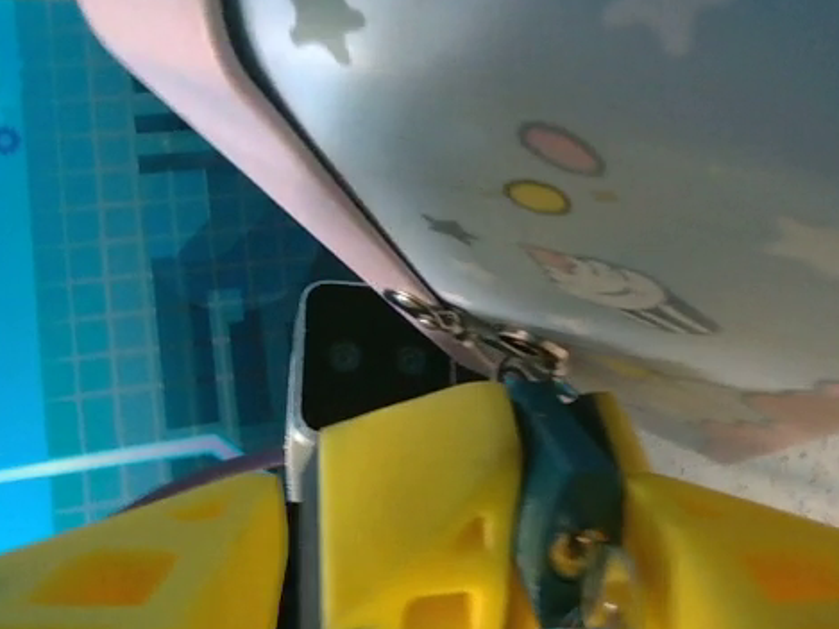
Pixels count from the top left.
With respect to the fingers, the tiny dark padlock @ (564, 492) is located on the right.
